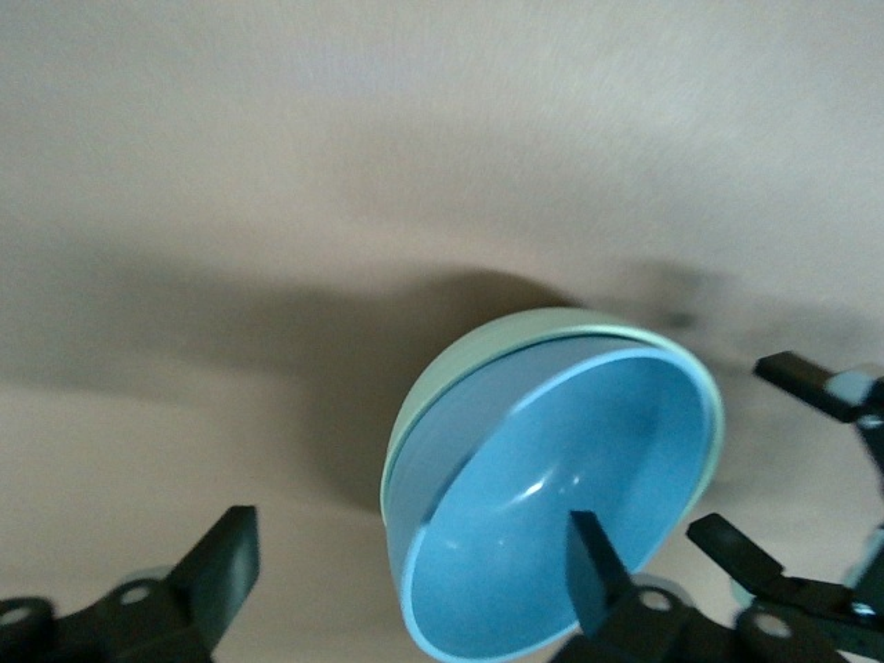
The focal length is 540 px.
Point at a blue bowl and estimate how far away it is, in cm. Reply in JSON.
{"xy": [597, 421], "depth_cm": 23.8}
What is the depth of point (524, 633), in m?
0.210
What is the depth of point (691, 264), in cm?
23.0
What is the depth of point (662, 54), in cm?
18.7
